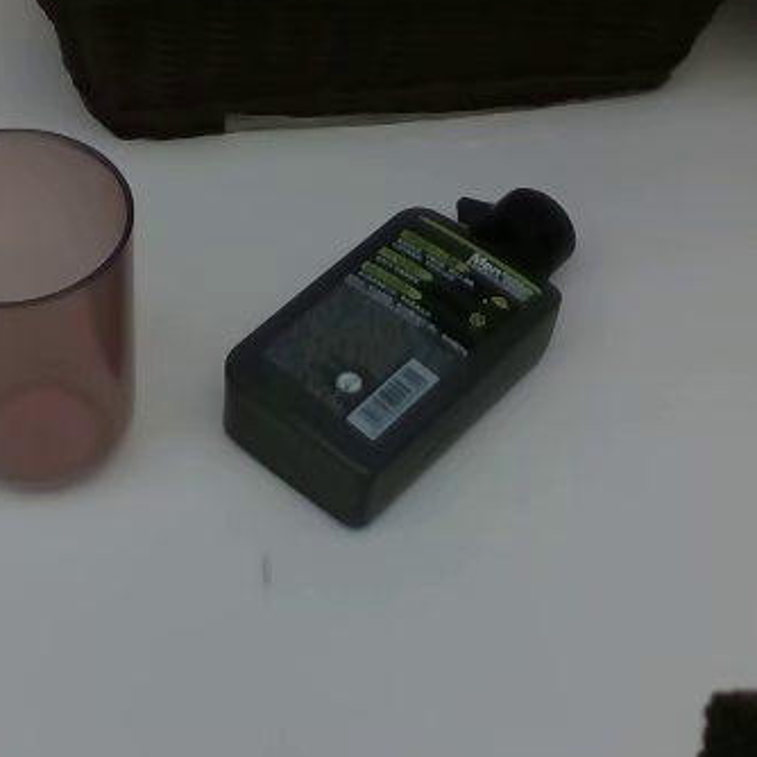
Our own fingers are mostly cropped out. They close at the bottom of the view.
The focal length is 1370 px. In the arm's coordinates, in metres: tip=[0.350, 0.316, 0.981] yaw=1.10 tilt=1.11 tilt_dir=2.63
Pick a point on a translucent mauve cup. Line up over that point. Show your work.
Translucent mauve cup: pixel (12, 322)
Where the gripper would land: below the image
Offset right in the image: about -0.043 m
Offset up in the image: about 0.195 m
Image right, in the arm's axes = (cos(yaw), sin(yaw)) = (cos(1.10), sin(1.10)) = (0.454, 0.891)
Image up, in the arm's axes = (-sin(yaw), cos(yaw)) = (-0.891, 0.454)
Move = offset right * image right + offset up * image up = -0.043 * (0.454, 0.891) + 0.195 * (-0.891, 0.454) = (-0.193, 0.050) m
Goal = tip + move = (0.350, 0.316) + (-0.193, 0.050) = (0.157, 0.366) m
Length of the move = sqrt((-0.193)^2 + 0.050^2) = 0.199 m
Lined up already (within 0.02 m)? 0.199 >= 0.02, so no
